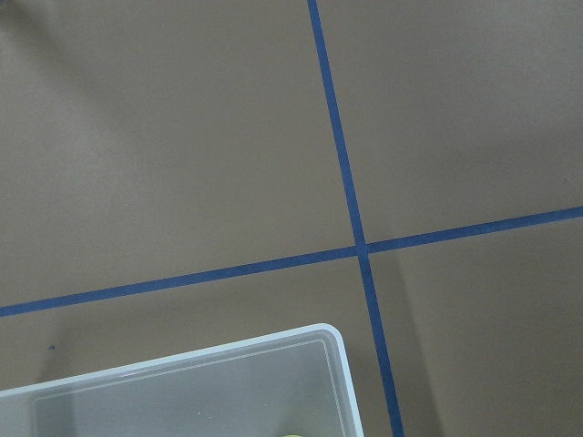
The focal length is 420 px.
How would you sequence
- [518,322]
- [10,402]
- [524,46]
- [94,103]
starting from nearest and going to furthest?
[518,322] → [10,402] → [524,46] → [94,103]

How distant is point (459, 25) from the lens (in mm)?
452

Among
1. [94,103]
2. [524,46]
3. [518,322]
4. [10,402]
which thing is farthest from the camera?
[94,103]

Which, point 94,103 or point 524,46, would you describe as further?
point 94,103

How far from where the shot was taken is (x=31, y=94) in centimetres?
48.7

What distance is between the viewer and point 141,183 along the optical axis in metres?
0.45

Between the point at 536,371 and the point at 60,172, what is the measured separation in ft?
1.68

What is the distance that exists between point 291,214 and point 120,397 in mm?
241

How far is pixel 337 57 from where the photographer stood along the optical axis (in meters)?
0.46

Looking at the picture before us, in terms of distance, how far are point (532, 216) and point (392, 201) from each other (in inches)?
5.19

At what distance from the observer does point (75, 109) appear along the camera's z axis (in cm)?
47.6

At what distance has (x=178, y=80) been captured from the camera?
18.54 inches

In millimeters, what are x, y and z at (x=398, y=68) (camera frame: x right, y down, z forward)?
(113, -161, 448)

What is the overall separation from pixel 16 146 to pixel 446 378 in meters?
0.51

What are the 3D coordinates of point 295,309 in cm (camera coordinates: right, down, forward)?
(0.4, 8.4, 40.6)

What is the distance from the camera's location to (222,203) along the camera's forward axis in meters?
0.44

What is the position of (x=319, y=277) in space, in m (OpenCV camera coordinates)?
(0.026, 0.054, 0.411)

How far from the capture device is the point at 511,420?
36.8cm

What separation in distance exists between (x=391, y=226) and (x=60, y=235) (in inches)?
13.50

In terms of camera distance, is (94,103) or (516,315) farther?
(94,103)

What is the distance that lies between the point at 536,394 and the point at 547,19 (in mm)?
377

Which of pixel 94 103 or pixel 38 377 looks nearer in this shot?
pixel 38 377

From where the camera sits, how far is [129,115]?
1.535 feet
